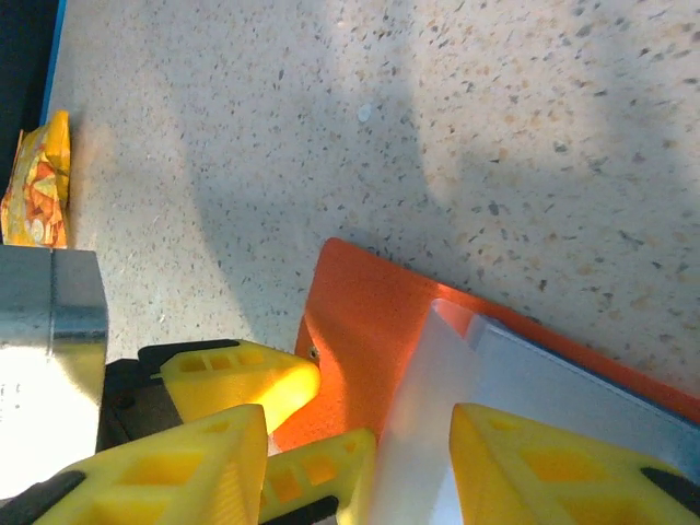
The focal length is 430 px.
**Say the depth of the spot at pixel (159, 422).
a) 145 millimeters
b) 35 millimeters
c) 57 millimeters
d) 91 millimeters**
a

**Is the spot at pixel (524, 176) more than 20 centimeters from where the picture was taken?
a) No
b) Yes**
a

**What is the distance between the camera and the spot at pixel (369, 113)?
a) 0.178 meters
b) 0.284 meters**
a

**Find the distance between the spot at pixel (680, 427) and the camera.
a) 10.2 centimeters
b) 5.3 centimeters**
a

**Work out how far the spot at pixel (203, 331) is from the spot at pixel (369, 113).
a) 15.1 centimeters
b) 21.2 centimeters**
a

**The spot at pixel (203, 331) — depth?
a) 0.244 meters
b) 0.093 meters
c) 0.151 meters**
a

